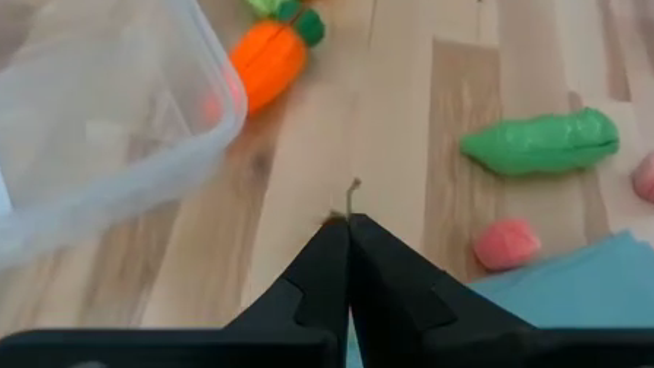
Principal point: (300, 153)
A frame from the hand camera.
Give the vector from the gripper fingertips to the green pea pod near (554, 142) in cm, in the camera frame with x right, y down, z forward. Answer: (12.8, -2.5, 14.8)
